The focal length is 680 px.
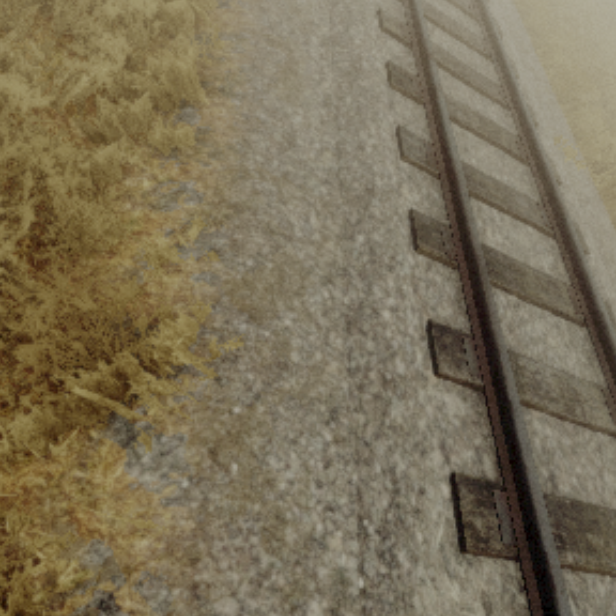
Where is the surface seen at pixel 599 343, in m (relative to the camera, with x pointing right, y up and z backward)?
(2.58, -0.29, -5.84)

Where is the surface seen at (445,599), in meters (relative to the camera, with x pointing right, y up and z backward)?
(0.73, -1.43, -3.69)

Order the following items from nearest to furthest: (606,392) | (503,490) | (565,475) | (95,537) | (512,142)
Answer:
(95,537), (503,490), (565,475), (606,392), (512,142)

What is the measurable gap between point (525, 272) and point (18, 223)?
394 cm

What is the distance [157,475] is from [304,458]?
0.76 metres

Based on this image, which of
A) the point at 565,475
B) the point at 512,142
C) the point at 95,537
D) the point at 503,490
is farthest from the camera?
the point at 512,142

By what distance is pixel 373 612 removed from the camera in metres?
3.58

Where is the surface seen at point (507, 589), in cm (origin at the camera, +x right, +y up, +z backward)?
(113, -150, -394)

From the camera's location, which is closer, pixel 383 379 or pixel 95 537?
pixel 95 537

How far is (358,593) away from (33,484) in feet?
5.30

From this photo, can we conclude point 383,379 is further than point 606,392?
No

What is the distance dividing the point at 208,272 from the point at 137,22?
2.45m

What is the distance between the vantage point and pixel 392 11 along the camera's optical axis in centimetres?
759

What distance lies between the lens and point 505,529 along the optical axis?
4.07 meters

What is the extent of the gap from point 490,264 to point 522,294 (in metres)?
0.38

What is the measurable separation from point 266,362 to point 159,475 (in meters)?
0.83

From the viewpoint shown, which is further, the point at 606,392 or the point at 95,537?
the point at 606,392

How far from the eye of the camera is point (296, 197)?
16.3 ft

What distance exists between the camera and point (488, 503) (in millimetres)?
4120

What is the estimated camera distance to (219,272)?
428cm

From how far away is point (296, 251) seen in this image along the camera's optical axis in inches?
184

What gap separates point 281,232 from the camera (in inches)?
185

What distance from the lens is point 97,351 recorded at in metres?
3.75
